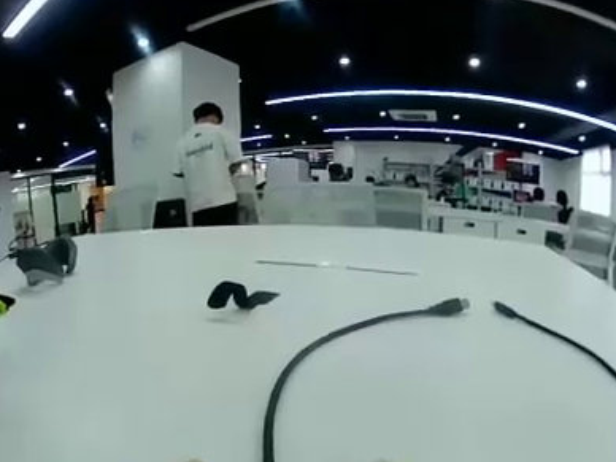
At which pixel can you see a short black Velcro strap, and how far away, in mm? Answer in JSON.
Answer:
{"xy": [238, 294], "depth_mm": 340}

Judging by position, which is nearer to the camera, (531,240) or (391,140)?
(531,240)

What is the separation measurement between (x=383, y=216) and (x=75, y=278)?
200.4cm

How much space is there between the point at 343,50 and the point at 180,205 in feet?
9.014

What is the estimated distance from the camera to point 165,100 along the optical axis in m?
2.703

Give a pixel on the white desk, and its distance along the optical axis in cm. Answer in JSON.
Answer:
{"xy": [119, 397], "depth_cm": 18.5}

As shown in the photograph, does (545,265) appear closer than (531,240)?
Yes

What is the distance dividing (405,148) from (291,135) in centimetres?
213.4

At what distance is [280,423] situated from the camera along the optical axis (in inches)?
6.65

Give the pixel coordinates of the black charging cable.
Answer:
(270, 432)

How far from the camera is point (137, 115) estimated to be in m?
2.801

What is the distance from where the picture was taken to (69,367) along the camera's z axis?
21.9cm

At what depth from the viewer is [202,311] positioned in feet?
1.166

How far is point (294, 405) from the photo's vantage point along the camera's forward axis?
7.36 inches

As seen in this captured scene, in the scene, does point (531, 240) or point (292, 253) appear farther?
point (531, 240)

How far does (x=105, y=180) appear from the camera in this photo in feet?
9.899

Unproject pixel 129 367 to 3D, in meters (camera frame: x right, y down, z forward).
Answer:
(-0.147, 0.106, 0.227)

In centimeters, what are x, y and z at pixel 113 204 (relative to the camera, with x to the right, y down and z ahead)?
(-102.3, -19.3, 157.5)

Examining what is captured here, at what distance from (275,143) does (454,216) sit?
4.363 metres

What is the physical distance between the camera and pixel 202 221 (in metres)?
2.461
